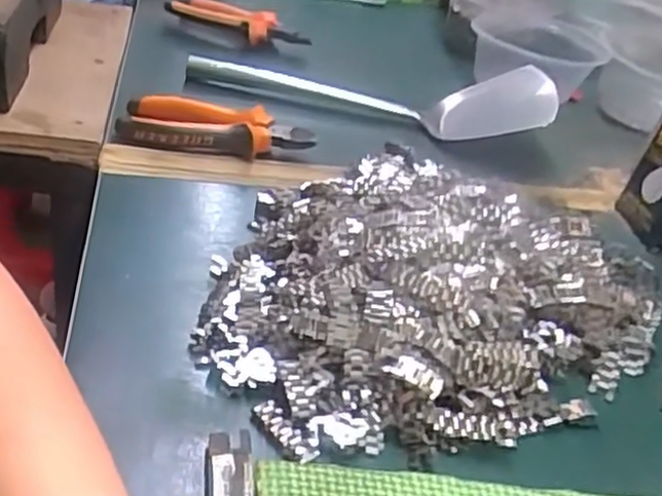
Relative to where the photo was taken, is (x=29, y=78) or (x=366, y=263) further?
(x=29, y=78)

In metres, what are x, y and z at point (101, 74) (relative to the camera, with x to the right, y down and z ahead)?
(-0.224, -0.170, 0.677)

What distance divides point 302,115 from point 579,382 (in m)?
0.346

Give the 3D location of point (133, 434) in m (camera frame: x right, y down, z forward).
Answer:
(-0.098, 0.093, 0.345)

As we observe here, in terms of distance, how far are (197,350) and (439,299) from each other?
0.435 ft

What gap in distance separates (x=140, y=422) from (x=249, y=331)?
0.263ft

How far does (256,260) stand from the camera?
0.450 m

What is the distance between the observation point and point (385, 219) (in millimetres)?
473

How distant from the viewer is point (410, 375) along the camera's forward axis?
1.234ft

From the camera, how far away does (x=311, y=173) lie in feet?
1.836

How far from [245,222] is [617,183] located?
31.5 centimetres

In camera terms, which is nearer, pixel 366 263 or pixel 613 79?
pixel 366 263

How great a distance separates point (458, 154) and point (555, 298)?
0.762ft

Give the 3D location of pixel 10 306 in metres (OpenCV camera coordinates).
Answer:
(-0.135, 0.025, 0.284)

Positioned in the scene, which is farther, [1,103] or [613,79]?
[613,79]

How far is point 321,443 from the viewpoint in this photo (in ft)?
1.189

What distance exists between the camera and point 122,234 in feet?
1.573

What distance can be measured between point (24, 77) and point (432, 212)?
1.300 ft

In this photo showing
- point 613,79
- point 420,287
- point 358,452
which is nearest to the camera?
point 358,452

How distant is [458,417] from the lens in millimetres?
390

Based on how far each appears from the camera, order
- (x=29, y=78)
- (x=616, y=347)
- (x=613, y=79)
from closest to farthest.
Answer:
(x=616, y=347)
(x=29, y=78)
(x=613, y=79)

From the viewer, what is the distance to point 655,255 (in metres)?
0.598

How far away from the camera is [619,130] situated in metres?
0.752
